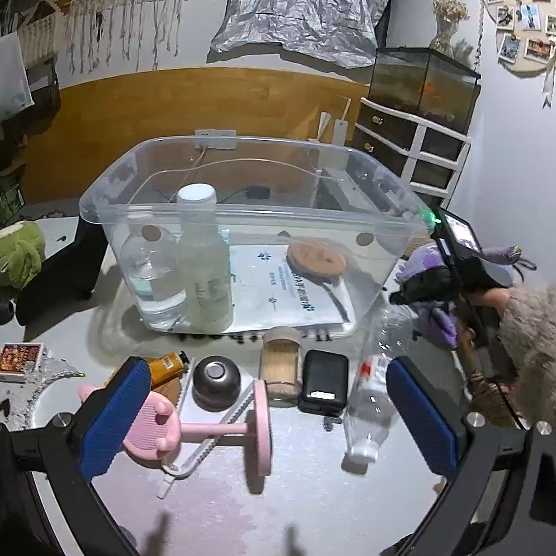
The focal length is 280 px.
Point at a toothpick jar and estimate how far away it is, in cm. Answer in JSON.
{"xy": [280, 363], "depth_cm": 31.8}
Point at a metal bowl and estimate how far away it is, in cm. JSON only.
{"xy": [217, 382], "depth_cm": 28.4}
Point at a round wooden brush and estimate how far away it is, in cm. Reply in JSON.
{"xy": [317, 260], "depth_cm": 29.0}
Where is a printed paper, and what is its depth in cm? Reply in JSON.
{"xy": [283, 294], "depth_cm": 33.2}
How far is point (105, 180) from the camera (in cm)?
27.3
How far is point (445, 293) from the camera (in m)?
0.281
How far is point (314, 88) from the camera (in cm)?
92.9
